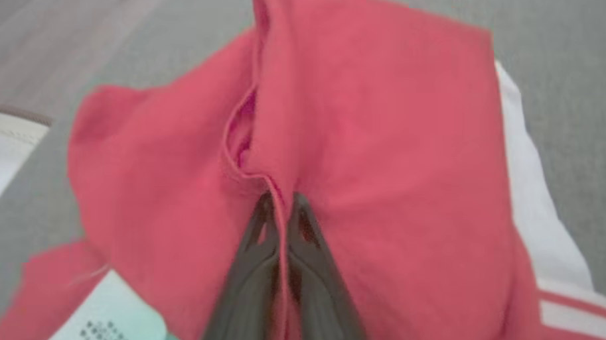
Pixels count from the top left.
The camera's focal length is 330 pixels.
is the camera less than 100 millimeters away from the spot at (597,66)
no
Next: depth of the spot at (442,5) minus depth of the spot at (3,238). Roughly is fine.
The spot at (442,5) sits 77 millimeters further back.
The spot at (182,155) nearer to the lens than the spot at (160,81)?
yes
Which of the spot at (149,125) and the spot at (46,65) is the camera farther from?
The spot at (46,65).
